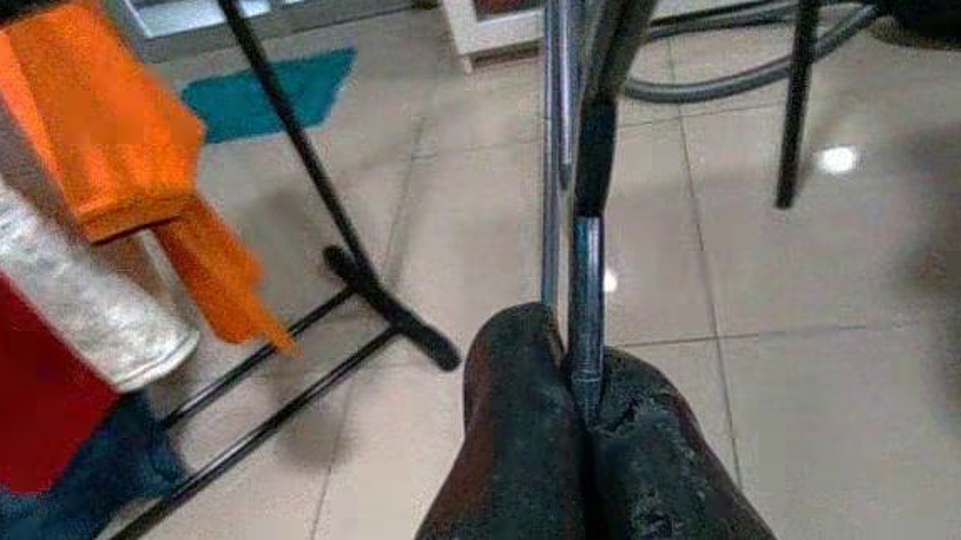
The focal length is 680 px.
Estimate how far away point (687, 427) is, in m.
0.074
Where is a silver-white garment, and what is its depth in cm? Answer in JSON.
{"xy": [111, 323], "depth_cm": 59.8}
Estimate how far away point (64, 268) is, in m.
0.568
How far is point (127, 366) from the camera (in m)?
0.613
